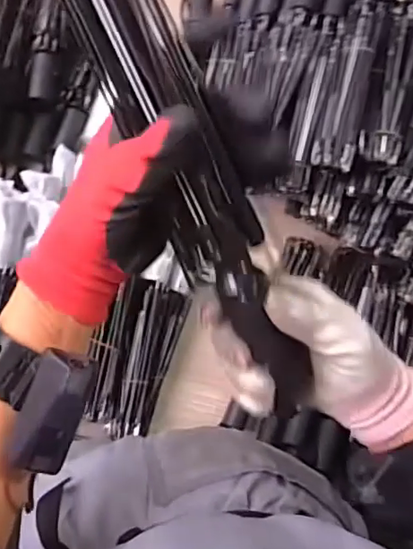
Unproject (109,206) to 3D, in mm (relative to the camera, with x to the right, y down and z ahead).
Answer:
(-51, -35, 274)

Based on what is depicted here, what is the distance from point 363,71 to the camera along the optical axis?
0.680 metres

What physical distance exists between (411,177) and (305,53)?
197 mm

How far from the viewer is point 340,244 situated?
0.754m

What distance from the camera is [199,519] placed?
327mm

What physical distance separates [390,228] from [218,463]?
404 mm

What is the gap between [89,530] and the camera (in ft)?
1.385

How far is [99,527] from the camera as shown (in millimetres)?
420

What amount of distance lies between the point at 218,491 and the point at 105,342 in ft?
0.928

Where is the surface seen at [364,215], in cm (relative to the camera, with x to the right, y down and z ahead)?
(19.6, -7.4, 72.3)

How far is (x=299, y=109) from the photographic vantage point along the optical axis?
69.2 centimetres

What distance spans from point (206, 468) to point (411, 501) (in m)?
0.157

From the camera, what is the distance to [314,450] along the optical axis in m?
0.688

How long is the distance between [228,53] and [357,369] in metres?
0.560

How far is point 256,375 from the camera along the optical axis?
32.4cm

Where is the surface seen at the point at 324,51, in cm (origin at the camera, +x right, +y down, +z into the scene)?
(14.0, -27.4, 69.4)

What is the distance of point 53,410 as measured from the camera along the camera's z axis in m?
0.281
